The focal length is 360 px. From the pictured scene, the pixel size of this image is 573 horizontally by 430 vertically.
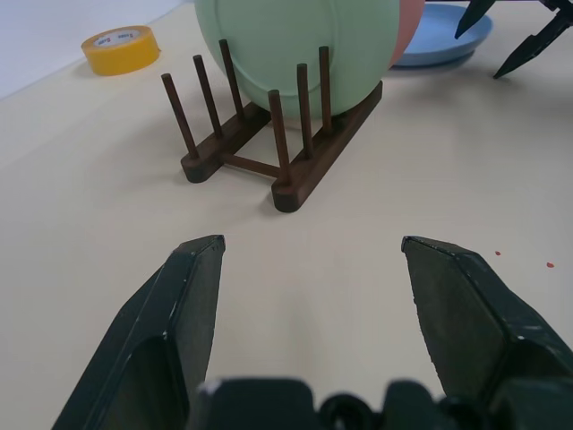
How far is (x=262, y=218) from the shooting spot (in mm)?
256

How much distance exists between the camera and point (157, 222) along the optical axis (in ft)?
0.865

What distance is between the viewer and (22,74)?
50.1 cm

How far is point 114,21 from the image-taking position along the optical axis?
60.0 centimetres

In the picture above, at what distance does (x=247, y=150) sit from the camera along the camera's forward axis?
31.9 cm

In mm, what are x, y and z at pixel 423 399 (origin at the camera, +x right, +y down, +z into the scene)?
(21, 27, 52)

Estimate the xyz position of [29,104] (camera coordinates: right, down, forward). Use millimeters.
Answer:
(-332, -149, 457)

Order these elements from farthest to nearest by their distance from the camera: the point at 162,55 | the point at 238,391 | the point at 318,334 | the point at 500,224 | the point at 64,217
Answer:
the point at 162,55 > the point at 64,217 > the point at 500,224 > the point at 318,334 > the point at 238,391

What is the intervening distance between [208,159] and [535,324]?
0.259 m

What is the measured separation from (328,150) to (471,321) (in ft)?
0.739

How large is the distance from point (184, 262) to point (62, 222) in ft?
0.830

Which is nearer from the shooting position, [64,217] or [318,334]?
[318,334]

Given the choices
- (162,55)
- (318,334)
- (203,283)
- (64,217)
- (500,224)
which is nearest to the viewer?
(203,283)

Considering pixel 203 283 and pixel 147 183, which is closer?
pixel 203 283

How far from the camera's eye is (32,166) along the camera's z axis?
0.342 m

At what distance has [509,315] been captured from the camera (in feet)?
0.206

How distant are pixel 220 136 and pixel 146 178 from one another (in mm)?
73

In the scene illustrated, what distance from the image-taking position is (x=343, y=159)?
295 mm

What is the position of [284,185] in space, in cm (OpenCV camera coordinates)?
(-0.1, -2.3, 25.2)

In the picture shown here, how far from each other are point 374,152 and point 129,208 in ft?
0.669

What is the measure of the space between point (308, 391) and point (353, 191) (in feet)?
0.734

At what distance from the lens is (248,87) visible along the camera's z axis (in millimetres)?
302

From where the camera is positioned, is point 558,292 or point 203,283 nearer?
point 203,283
